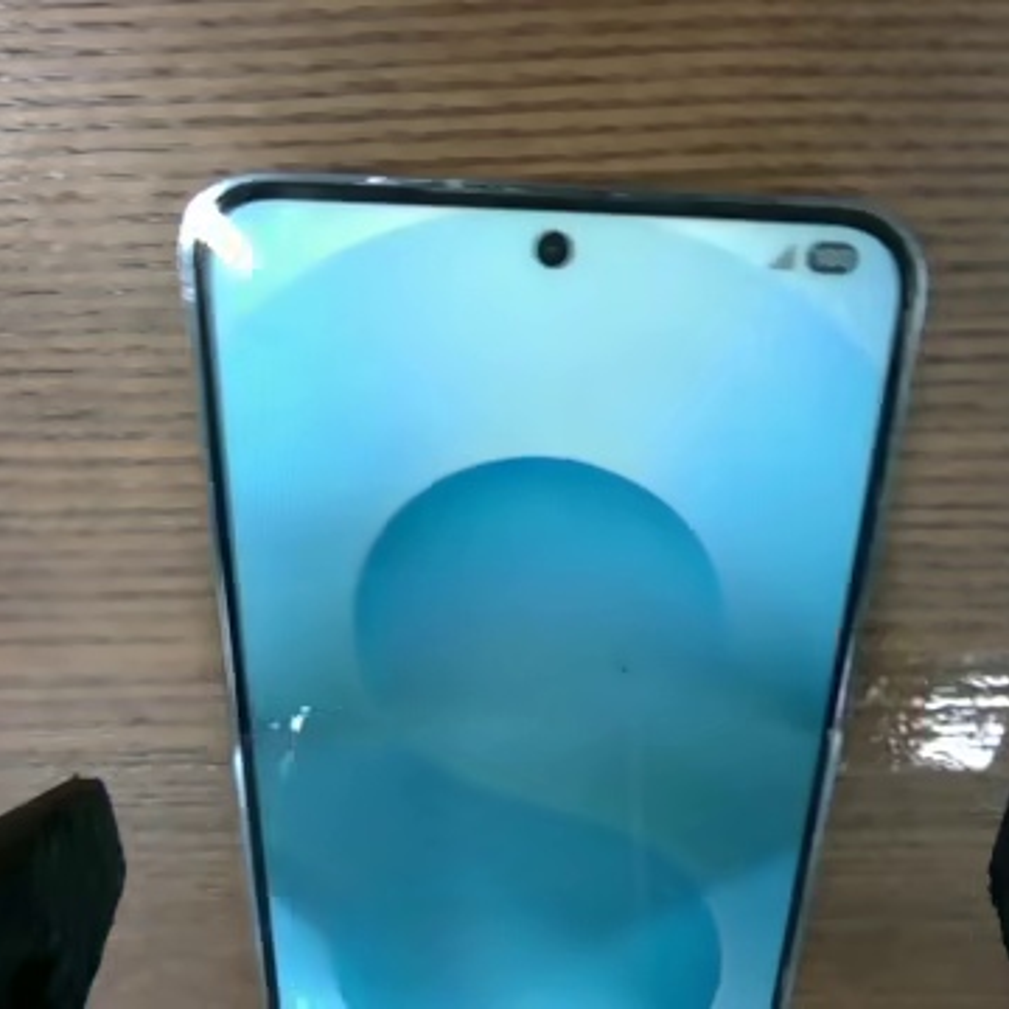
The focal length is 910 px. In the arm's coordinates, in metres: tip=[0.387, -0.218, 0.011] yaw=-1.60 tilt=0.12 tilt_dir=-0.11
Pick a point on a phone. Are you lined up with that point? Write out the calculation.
Phone: at (556, 388)
Where the gripper would land: (558, 765)
Offset right in the picture ≈ 0.000 m
Offset up in the picture ≈ 0.045 m
Picture right, in the arm's axes = (cos(yaw), sin(yaw)) = (cos(-1.60), sin(-1.60)) = (-0.029, -1.000)
Picture up, in the arm's axes = (-sin(yaw), cos(yaw)) = (1.000, -0.029)
Move = offset right × picture right + offset up × picture up = 0.000 × (-0.029, -1.000) + 0.045 × (1.000, -0.029) = (0.045, -0.001) m
New position = tip + move = (0.387, -0.218) + (0.045, -0.001) = (0.432, -0.219) m
Length of the move = √(0.045² + (-0.001)²) = 0.045 m
Lined up (within 0.02 m)? 0.045 ≥ 0.02, so no
